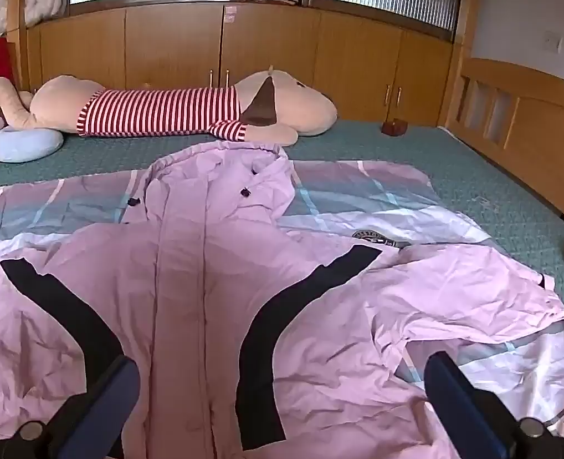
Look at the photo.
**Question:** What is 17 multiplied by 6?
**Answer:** 102

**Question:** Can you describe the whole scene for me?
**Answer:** A pink jacket with dark curved stripes is spread out on a bed-like surface, with patterned fabric beneath it. Behind it a long plush dog lies in front of a row of cupboards. The dark fingers of a gripper reach in from the bottom corners.

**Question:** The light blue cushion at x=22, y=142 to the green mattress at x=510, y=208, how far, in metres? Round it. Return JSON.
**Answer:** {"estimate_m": 1.57}

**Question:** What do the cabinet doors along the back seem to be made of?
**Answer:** Brown wood

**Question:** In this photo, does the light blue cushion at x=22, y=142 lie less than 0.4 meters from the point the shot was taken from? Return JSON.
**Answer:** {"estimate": false}

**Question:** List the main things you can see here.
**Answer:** A pink jacket, a plush dog, patterned fabric, a green surface, wooden cupboards, a light blue cushion and two gripper fingers.

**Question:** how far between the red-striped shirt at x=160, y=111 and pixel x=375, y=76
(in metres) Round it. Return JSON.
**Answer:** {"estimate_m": 0.97}

